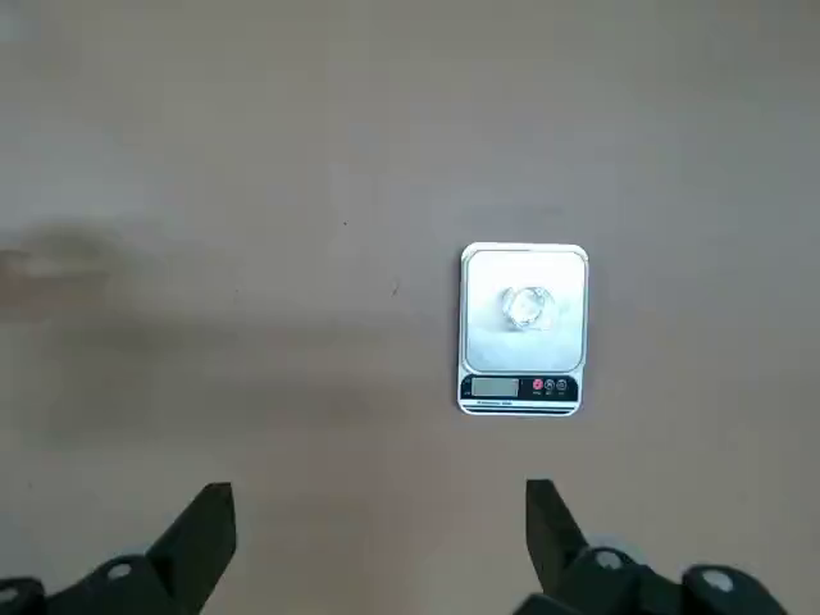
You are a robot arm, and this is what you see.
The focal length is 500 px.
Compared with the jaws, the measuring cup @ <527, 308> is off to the right.
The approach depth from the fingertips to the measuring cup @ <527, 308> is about 411 millimetres.
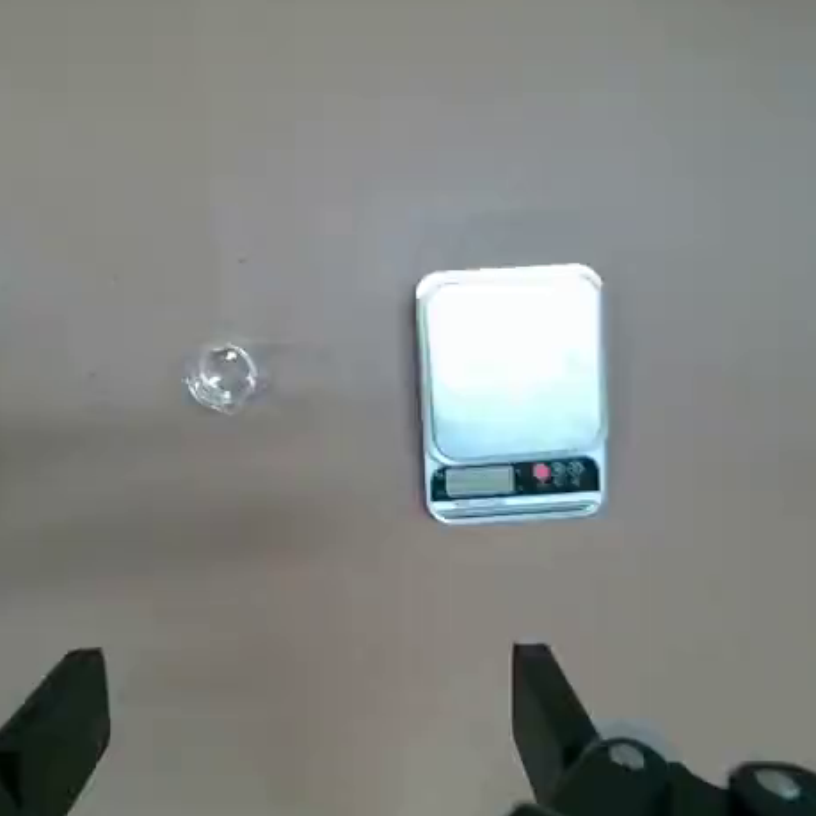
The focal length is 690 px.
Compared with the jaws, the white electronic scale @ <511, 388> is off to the right.
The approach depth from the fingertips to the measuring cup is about 418 millimetres.
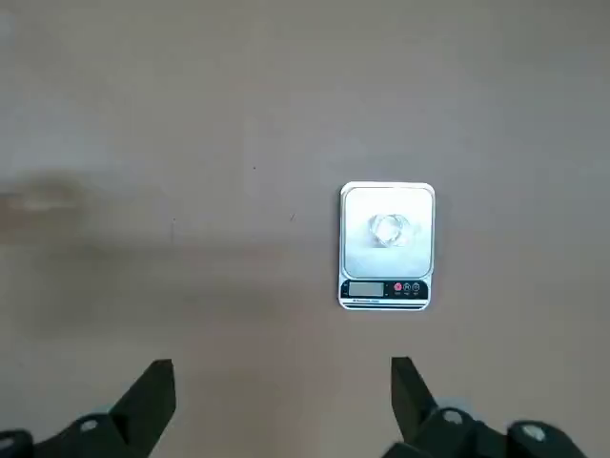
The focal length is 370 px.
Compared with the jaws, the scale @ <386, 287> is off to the right.
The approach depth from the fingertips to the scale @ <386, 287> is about 420 millimetres.
